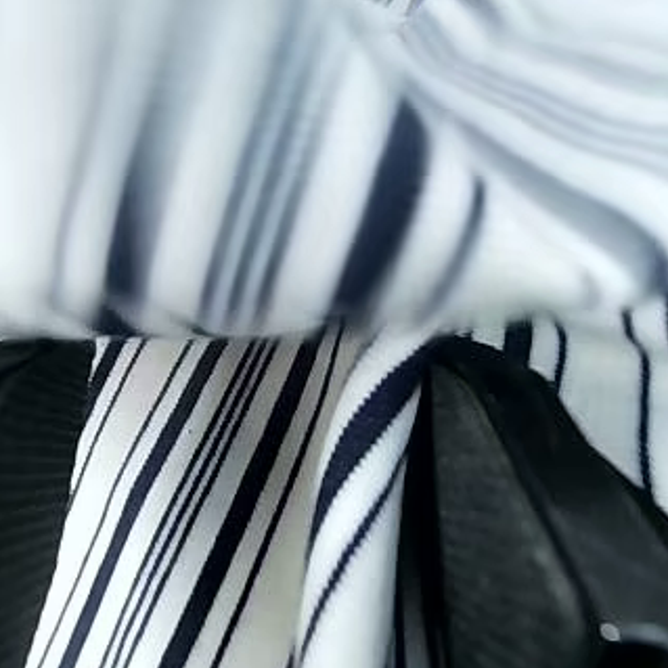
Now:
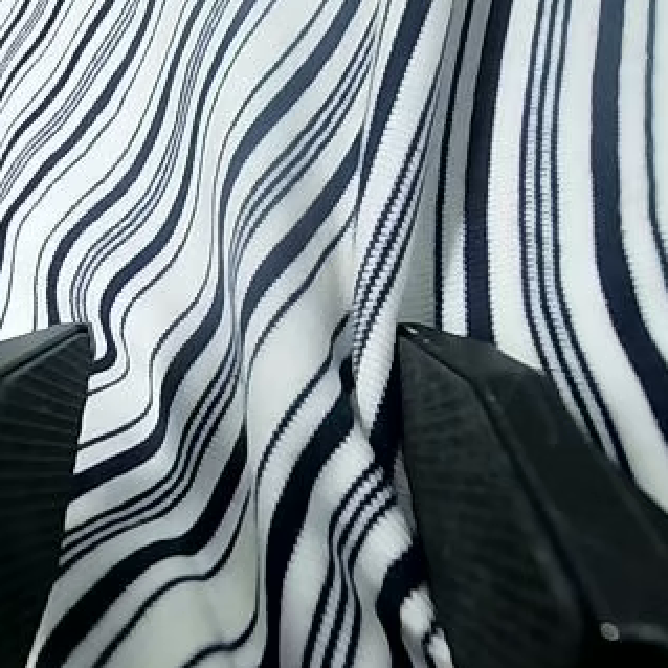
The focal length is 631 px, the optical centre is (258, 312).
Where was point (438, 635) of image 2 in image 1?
moved
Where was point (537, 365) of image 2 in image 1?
moved
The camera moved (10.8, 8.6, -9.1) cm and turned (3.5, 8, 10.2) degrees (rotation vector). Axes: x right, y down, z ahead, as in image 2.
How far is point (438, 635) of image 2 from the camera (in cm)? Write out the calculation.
Match in image 1: it moved, so can't triangulate
Depth by eye ≈ 7.9 cm
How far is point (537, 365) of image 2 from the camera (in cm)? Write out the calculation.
Match in image 1: it moved, so can't triangulate
Depth by eye ≈ 9.1 cm
